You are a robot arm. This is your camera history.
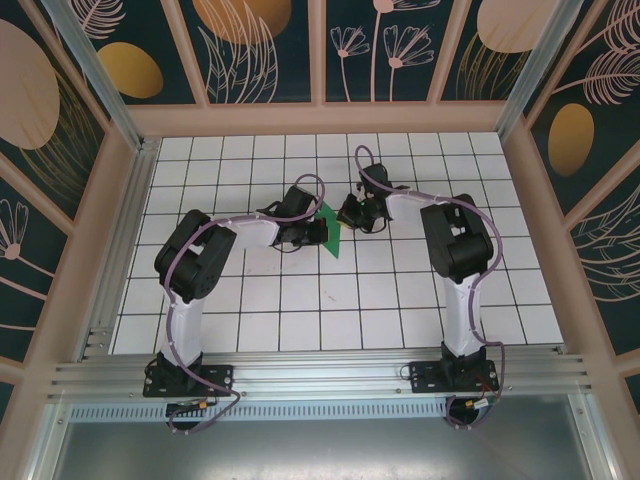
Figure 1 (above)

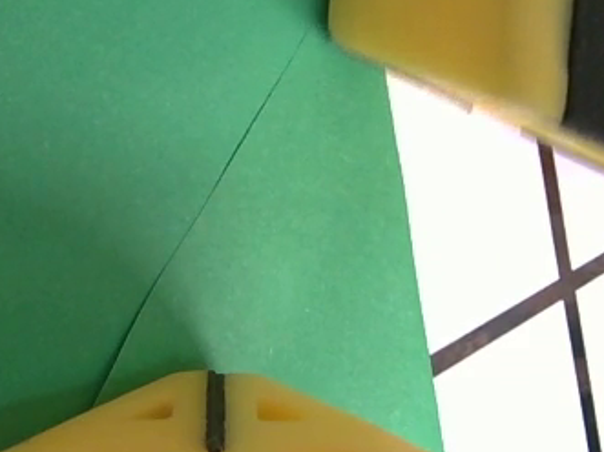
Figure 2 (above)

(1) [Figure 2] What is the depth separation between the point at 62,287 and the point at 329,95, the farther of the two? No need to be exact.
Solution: 2cm
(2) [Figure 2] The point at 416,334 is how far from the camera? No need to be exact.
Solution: 12cm
